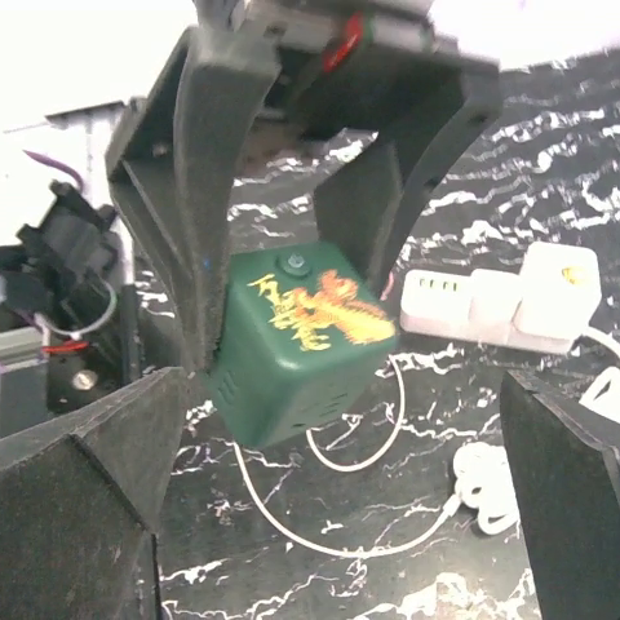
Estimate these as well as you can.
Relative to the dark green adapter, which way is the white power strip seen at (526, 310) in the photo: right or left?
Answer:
Right
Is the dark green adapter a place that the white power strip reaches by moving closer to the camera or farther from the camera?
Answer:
Closer
